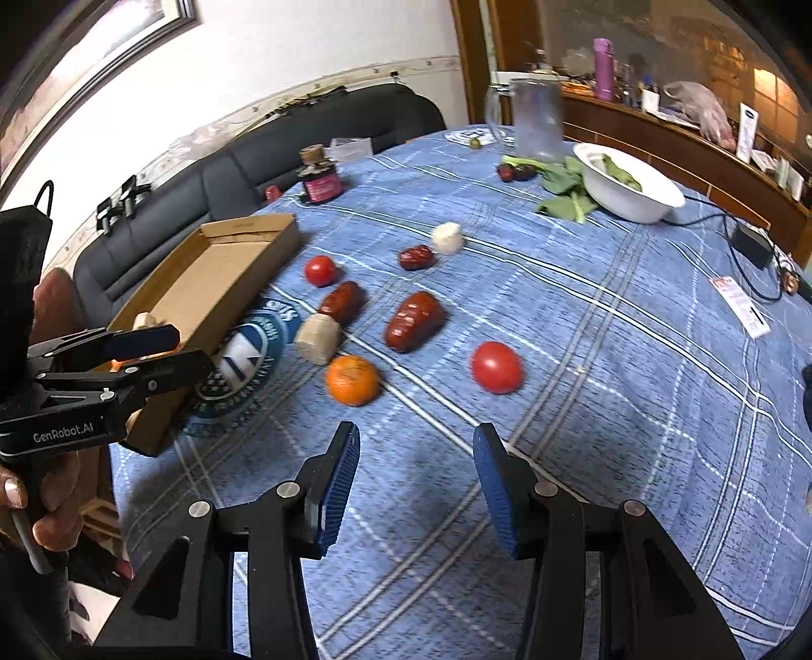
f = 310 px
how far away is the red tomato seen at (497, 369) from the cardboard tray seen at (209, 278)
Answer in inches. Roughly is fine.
I'd say 14 in.
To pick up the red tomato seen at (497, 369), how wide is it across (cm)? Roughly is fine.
The red tomato seen at (497, 369): about 3 cm.
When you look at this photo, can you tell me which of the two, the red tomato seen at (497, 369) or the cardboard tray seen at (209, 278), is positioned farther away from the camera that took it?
The cardboard tray is further.
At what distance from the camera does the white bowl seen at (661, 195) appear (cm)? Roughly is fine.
Around 26 cm.
